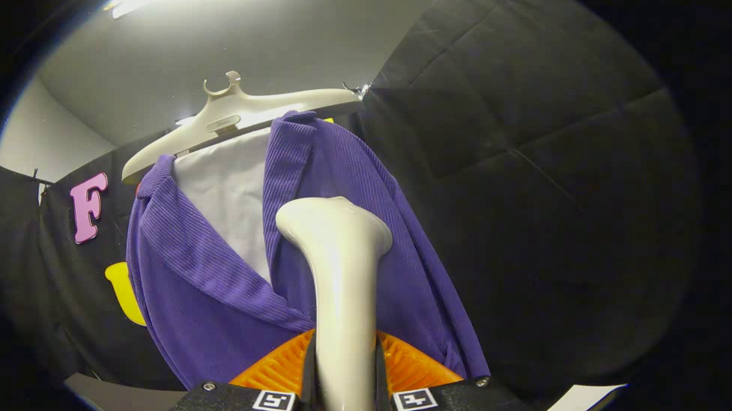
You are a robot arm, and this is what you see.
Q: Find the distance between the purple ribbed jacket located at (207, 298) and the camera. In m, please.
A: 0.196 meters
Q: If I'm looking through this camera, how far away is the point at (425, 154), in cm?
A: 81.6 centimeters
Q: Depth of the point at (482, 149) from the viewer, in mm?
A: 594 millimeters
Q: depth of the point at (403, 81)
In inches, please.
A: 32.1 inches
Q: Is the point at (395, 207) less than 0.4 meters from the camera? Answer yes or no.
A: Yes
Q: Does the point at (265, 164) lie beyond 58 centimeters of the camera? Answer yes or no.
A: No
